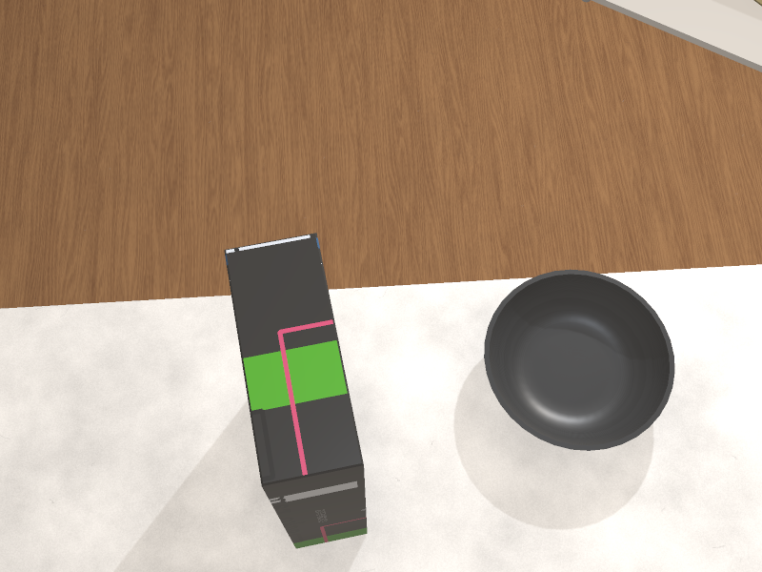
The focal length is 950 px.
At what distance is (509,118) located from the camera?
1622 mm

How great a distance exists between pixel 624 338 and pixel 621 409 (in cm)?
4.5

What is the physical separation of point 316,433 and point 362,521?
13.5cm

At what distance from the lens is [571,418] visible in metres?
0.557

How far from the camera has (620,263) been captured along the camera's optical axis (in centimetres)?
151.6

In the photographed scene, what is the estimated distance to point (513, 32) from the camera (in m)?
1.693

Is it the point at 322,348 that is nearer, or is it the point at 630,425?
the point at 322,348

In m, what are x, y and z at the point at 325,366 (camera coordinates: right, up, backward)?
(-0.023, -0.033, -0.388)

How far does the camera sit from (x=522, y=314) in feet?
1.887

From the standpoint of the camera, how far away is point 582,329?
58.0cm

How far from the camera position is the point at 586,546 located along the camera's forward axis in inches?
20.99

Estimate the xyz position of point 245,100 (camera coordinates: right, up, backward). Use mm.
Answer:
(-234, 319, -1633)

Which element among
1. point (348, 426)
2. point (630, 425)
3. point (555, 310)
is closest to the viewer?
point (348, 426)

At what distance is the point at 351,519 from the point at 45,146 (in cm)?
129.2

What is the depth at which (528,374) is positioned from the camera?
56.9 centimetres

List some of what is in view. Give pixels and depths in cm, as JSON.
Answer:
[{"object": "box", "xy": [297, 390], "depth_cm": 38.4}]

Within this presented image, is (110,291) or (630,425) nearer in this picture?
(630,425)

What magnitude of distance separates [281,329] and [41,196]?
128.3 cm
